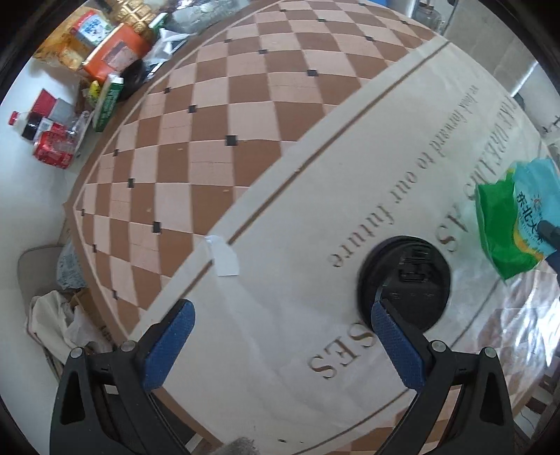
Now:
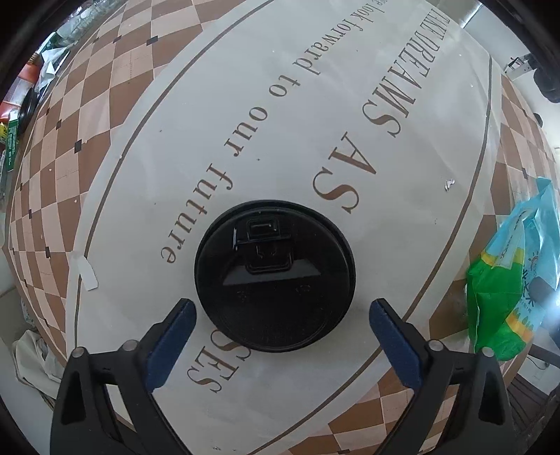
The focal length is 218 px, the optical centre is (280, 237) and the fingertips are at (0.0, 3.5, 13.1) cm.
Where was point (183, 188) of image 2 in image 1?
[357, 214]
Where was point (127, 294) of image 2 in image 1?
[278, 286]
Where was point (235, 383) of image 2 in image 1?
[349, 370]
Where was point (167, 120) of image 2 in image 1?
[344, 157]
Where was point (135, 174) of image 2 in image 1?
[311, 189]
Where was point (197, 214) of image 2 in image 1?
[367, 236]
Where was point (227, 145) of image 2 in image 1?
[391, 193]
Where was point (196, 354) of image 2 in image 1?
[327, 343]
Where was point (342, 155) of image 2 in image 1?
[452, 217]
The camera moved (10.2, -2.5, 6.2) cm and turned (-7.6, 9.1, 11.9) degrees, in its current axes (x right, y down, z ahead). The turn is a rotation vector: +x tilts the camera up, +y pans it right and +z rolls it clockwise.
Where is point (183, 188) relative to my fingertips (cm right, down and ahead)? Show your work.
Match in image 1: (357, 214)
Lens distortion: too large to triangulate
Depth by eye ≈ 14.1 cm
Right of the camera ≈ -6.9 cm
Down from the camera ≈ -3.5 cm
Offset = (right, down, depth) - fingertips = (-6.9, -3.5, 14.1) - (0.0, 3.5, 13.1) = (-6.9, -7.0, 1.0) cm
Would closing now pinch that exact spot? no
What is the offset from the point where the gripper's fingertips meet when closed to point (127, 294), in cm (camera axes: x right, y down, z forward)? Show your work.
Match in image 1: (278, 286)
Lens distortion: too large to triangulate
Depth by eye ≈ 14.7 cm
Right of the camera ≈ -13.0 cm
Down from the camera ≈ 4.8 cm
Offset = (right, down, depth) - fingertips = (-13.0, 4.8, 14.7) - (0.0, 3.5, 13.1) = (-13.0, 1.3, 1.6) cm
Would closing now pinch that exact spot? no
